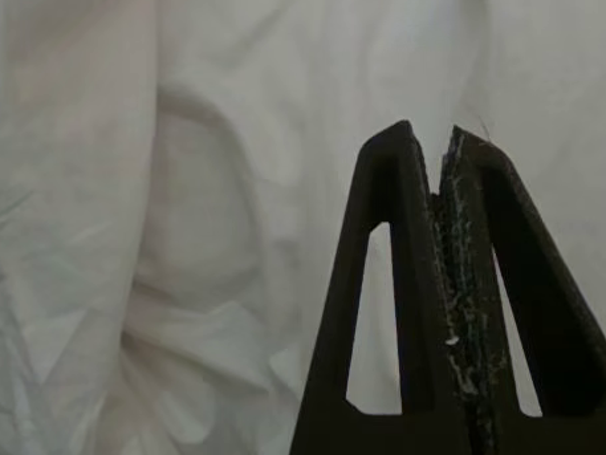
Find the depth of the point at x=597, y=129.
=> 0.331 m.
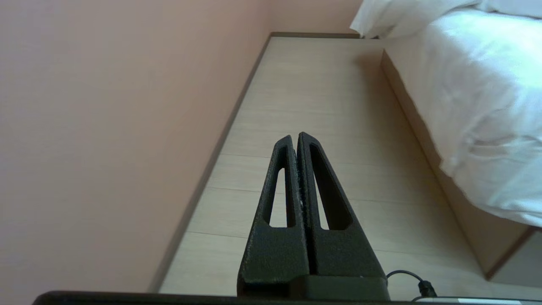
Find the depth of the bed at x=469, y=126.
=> 0.522 m.
